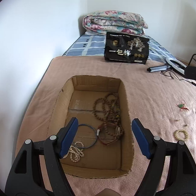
Input: Are the camera and the folded floral quilt at 112,22 separated by more than 300 millimeters? Yes or no?
Output: yes
Input: Are the camera and the open cardboard box at 123,94 separated by more than 120 millimeters? Yes or no?
Output: yes
Input: Are the camera and the black snack bag at 127,48 separated by more than 160 millimeters? Yes or no?
Output: yes
